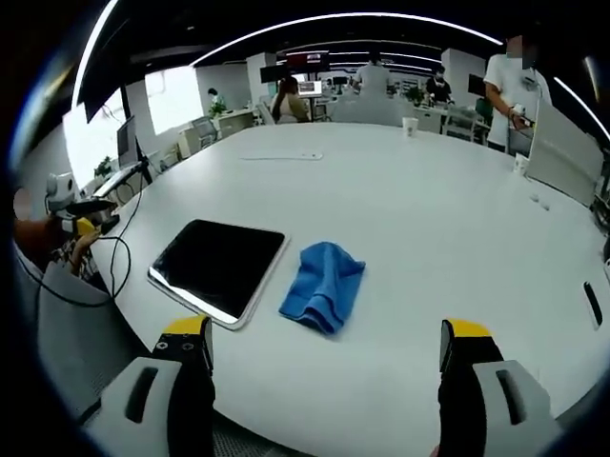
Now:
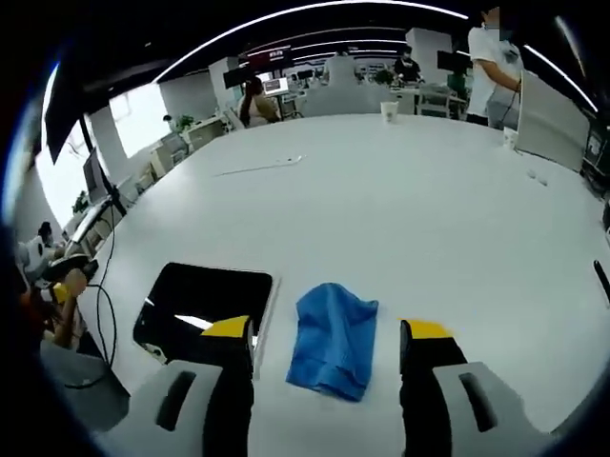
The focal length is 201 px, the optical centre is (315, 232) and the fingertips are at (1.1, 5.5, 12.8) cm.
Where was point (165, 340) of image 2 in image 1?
[178, 276]
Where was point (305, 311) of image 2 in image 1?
[306, 259]
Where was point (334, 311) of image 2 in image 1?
[328, 263]
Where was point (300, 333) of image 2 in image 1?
[298, 276]
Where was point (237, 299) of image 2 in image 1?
[251, 250]
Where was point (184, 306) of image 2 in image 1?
[203, 251]
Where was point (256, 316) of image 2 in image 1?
[265, 262]
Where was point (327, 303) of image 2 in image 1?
[324, 254]
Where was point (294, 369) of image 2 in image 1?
[287, 302]
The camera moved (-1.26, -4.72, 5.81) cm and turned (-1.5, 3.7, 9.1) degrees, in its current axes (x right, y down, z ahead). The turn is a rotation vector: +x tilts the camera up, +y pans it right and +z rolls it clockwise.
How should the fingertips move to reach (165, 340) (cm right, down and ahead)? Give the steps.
In image 1: (178, 276)
Lens distortion: too large to triangulate
Depth ≈ 17.7 cm
Right of the camera ≈ -19.5 cm
Down from the camera ≈ 14.1 cm
From the fingertips = (right, down, depth) - fingertips = (-19.5, 14.1, 17.7) - (1.1, 5.5, 12.8) = (-20.6, 8.6, 4.9) cm
Is that point where the fingertips would close? no
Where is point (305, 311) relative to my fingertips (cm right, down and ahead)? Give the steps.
In image 1: (306, 259)
Lens distortion: too large to triangulate
Depth ≈ 18.3 cm
Right of the camera ≈ -1.0 cm
Down from the camera ≈ 7.7 cm
From the fingertips = (right, down, depth) - fingertips = (-1.0, 7.7, 18.3) - (1.1, 5.5, 12.8) = (-2.1, 2.2, 5.5) cm
Is that point where the fingertips would close? no
